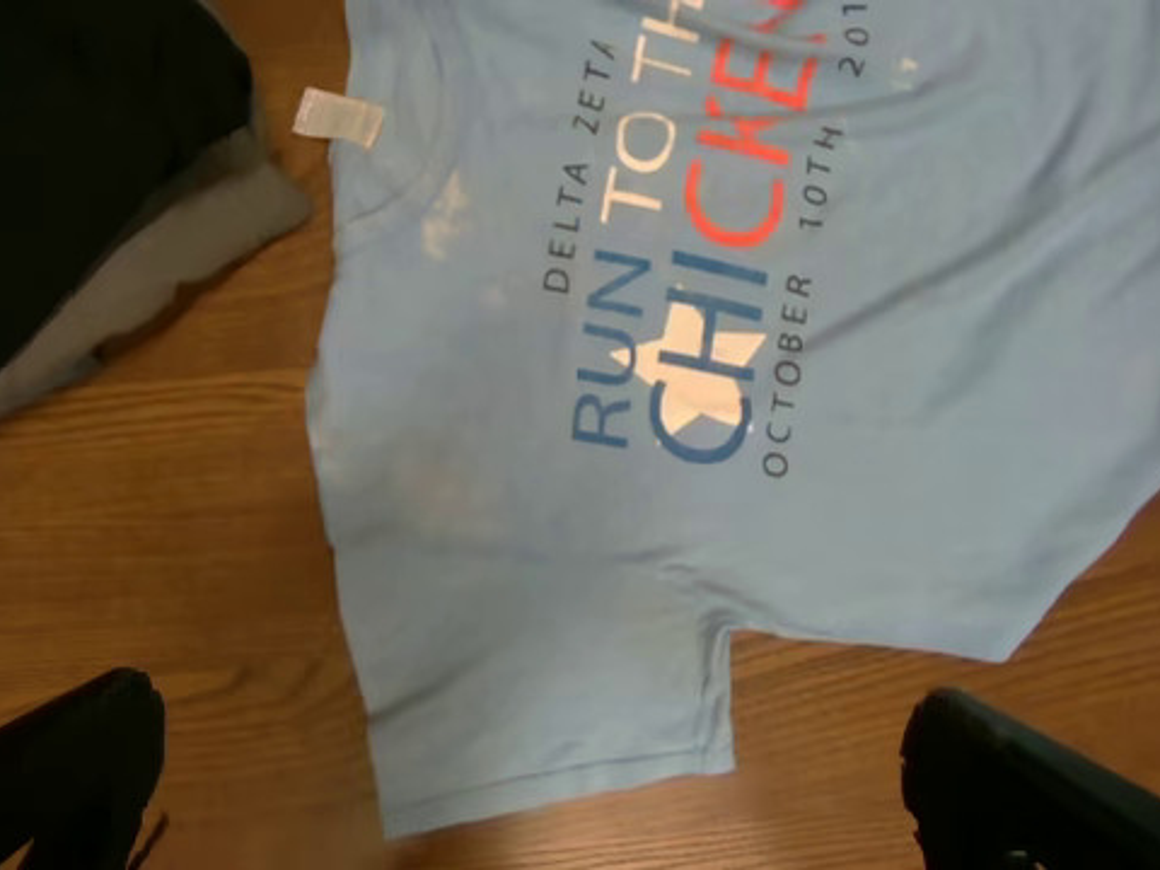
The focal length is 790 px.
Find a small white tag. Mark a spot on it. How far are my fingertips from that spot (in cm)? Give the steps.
Where the fingertips would meet: pixel (531, 714), depth ≈ 9.5 cm
Small white tag: pixel (339, 114), depth ≈ 42.9 cm
Forward = object depth - fingertip depth = 42.9 - 9.5 = 33.4 cm
Right of the fingertips ≈ -10.9 cm
Down from the fingertips ≈ -21.0 cm
Straight-line distance = √(forward² + right² + down²) = √(33.4² + (-10.9)² + (-21.0)²) = 40.9 cm
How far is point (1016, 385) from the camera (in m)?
0.452
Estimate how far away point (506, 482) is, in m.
0.435
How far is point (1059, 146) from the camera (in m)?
0.453
